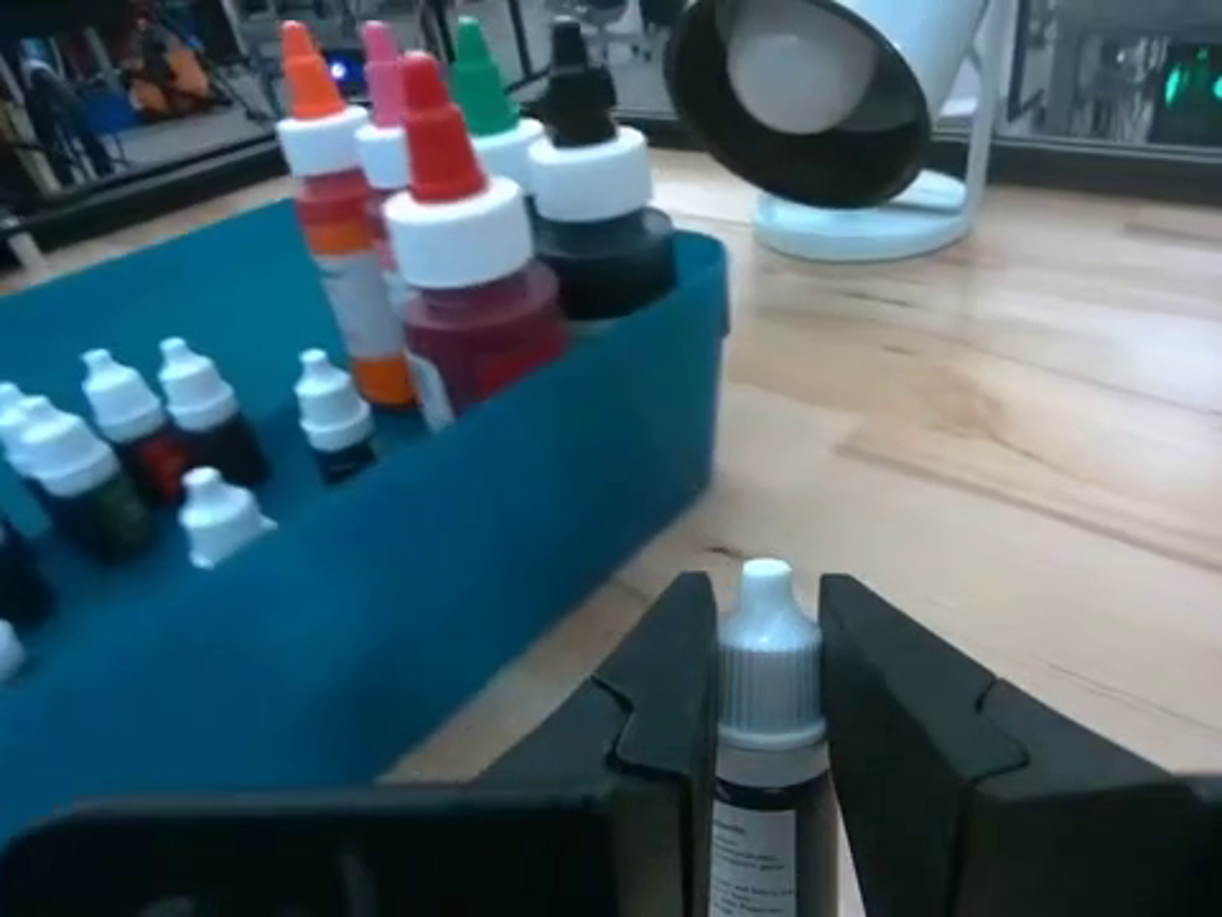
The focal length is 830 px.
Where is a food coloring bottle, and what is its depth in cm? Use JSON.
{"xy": [487, 332], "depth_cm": 16.5}
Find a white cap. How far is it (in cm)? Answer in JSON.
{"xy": [770, 638], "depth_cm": 9.7}
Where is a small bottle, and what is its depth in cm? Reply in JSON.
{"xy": [220, 441], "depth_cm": 25.2}
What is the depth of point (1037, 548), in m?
0.206
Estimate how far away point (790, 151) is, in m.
0.351
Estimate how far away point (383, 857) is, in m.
0.036
